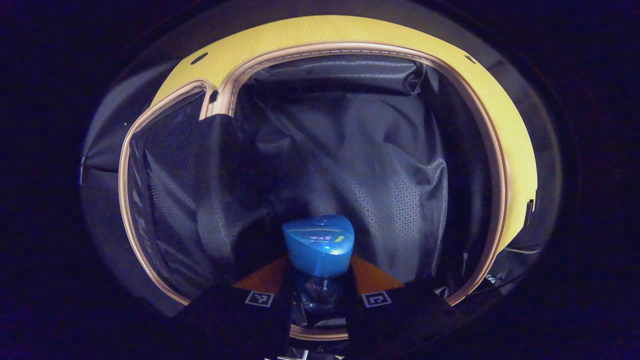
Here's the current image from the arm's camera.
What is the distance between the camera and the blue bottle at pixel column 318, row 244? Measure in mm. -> 90
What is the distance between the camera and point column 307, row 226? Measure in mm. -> 102
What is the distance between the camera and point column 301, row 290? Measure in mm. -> 89
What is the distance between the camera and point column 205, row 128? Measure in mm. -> 99
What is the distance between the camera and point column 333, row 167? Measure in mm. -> 148
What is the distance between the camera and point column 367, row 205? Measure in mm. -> 144
